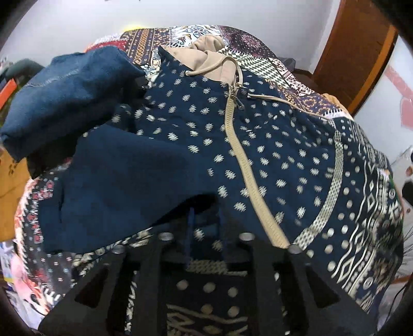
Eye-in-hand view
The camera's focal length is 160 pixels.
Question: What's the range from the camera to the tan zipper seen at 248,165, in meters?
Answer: 0.19 meters

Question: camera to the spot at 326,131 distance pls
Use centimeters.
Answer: 22 centimeters

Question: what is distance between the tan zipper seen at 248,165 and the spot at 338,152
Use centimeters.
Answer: 17 centimeters

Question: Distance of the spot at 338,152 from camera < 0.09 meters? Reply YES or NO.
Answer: NO

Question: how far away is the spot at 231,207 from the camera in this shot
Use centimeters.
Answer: 16 centimeters

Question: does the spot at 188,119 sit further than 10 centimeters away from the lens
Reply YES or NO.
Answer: YES

